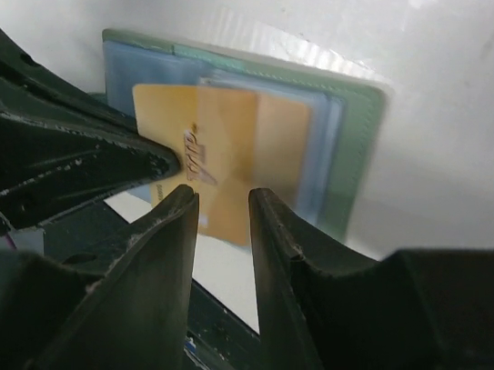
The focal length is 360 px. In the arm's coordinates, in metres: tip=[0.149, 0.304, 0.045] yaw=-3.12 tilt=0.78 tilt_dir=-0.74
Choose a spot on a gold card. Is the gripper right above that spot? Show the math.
Gold card: pixel (237, 140)
Where the gripper would land: (256, 172)
Error right in the image ≈ -0.009 m
Error up in the image ≈ 0.016 m
Image right, in the arm's axes = (cos(yaw), sin(yaw)) = (cos(-3.12), sin(-3.12)) = (-1.000, -0.022)
Image up, in the arm's axes = (-sin(yaw), cos(yaw)) = (0.022, -1.000)
Move = error right × image right + error up × image up = -0.009 × (-1.000, -0.022) + 0.016 × (0.022, -1.000) = (0.009, -0.016) m
New position = tip + move = (0.149, 0.304) + (0.009, -0.016) = (0.158, 0.288) m
Distance to move = √(0.009² + (-0.016)²) = 0.018 m
Lined up (within 0.02 m)? 0.018 < 0.02, so yes
